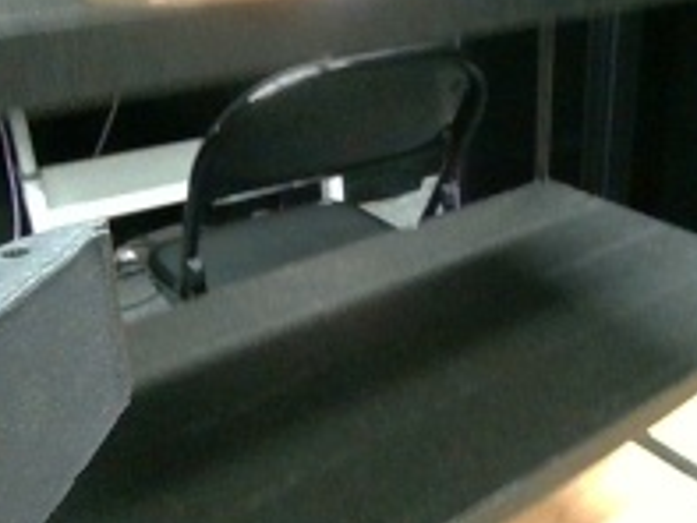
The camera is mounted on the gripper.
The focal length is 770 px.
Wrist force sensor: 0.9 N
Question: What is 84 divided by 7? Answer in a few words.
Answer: It is 12

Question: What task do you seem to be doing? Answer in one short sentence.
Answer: It isn't clear, but I may be working at the empty dark shelf in front of me.

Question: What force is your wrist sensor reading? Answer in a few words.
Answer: 0.9 N

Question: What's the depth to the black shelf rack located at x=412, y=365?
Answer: Maybe 33.5cm.

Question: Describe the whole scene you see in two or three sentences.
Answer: A dark, flat shelf-like surface stretches across the foreground, with another dark surface above it. Through the gap between them there is a black chair with a rounded backrest, with some white objects behind it. A grey object sticks in at the left edge, and a bright patch shows in the lower right corner.

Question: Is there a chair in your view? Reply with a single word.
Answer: Yes

